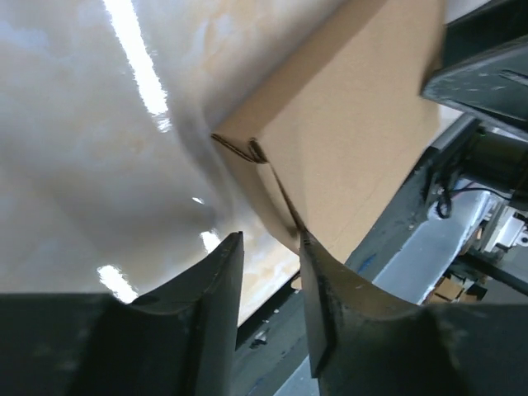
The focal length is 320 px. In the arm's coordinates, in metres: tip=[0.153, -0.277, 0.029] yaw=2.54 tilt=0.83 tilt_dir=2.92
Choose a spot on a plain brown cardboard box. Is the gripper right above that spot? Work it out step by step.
Plain brown cardboard box: pixel (338, 125)
Where the gripper would land: (242, 221)
Error right in the picture ≈ 0.030 m
Error up in the picture ≈ 0.050 m
Picture right, in the arm's axes = (cos(yaw), sin(yaw)) = (cos(2.54), sin(2.54)) = (-0.824, 0.566)
Picture up, in the arm's axes = (-sin(yaw), cos(yaw)) = (-0.566, -0.824)
Move = error right * picture right + error up * picture up = 0.030 * (-0.824, 0.566) + 0.050 * (-0.566, -0.824) = (-0.053, -0.024) m
New position = tip + move = (0.153, -0.277) + (-0.053, -0.024) = (0.100, -0.301) m
Distance to move = sqrt((-0.053)^2 + (-0.024)^2) = 0.058 m
Lined up (within 0.02 m)? 0.058 >= 0.02, so no
